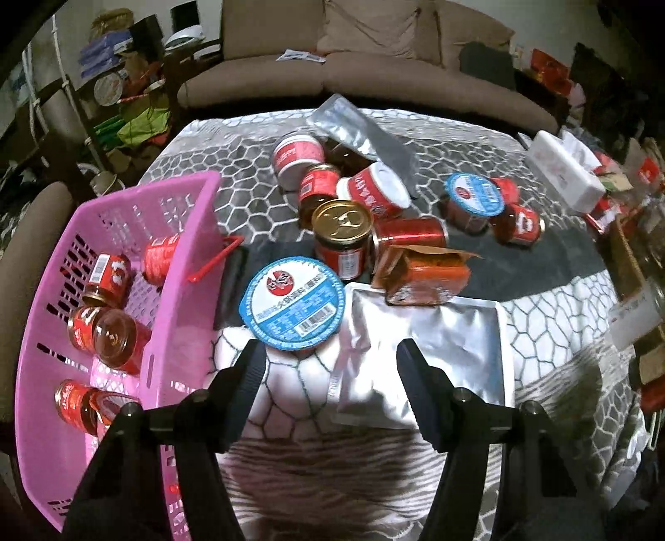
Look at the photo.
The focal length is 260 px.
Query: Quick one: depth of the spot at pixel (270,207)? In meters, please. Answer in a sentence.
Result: In camera coordinates, the spot at pixel (270,207) has a depth of 0.293 m.
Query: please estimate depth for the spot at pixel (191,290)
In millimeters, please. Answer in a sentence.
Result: The distance from the camera to the spot at pixel (191,290) is 157 mm.
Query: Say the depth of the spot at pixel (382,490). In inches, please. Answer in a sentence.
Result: In this image, the depth of the spot at pixel (382,490) is roughly 5.7 in.
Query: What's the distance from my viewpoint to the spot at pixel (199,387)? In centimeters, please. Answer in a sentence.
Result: The estimated depth of the spot at pixel (199,387) from the camera is 17.4 cm.
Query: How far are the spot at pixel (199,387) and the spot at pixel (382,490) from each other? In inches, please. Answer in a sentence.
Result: As the crow flies, the spot at pixel (199,387) to the spot at pixel (382,490) is 6.6 in.
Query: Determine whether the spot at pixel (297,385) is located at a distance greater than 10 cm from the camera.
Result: Yes
